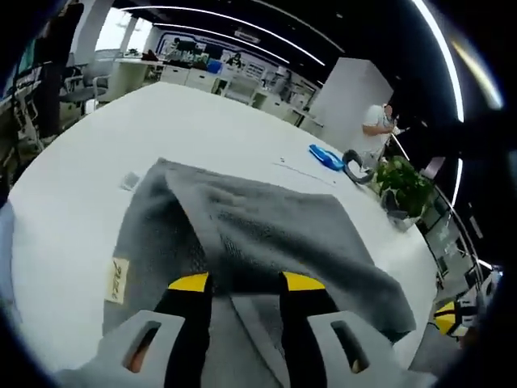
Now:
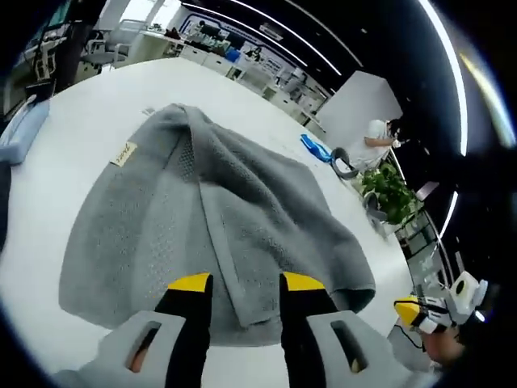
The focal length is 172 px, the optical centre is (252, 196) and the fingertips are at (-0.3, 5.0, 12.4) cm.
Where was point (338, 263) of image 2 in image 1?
[380, 311]
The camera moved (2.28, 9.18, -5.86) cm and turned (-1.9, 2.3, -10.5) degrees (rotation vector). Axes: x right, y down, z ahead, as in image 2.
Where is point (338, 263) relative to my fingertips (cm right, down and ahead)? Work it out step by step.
Match in image 1: (380, 311)
Lens distortion: too large to triangulate
Depth ≈ 21.6 cm
Right of the camera ≈ 12.9 cm
Down from the camera ≈ 9.9 cm
From the fingertips = (right, down, depth) - fingertips = (12.9, 9.9, 21.6) - (-0.3, 5.0, 12.4) = (13.2, 4.9, 9.2) cm
If I closed now, would that point be between the fingertips? no
